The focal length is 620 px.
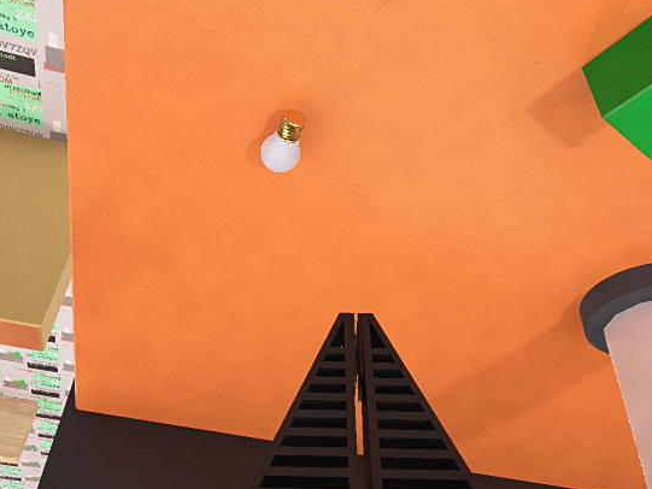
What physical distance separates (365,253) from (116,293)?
0.185 meters

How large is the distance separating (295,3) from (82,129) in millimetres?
138

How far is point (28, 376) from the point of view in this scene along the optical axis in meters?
2.525

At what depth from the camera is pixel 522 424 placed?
0.584 m

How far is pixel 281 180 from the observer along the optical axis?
1.140ft

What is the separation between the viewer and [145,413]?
60.2cm

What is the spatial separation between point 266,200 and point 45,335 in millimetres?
1082

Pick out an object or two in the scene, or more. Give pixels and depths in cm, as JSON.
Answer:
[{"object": "bulb", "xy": [285, 142], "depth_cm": 30.4}]

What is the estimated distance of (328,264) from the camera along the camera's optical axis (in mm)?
406

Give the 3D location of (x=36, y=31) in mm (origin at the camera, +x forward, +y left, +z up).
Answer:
(1277, 613, 451)

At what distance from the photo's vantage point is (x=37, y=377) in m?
2.530

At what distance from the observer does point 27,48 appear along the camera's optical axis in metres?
1.310

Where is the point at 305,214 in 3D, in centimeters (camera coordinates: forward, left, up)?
(37.0, 1.2, 1.8)

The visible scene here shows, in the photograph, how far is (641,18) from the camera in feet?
0.867
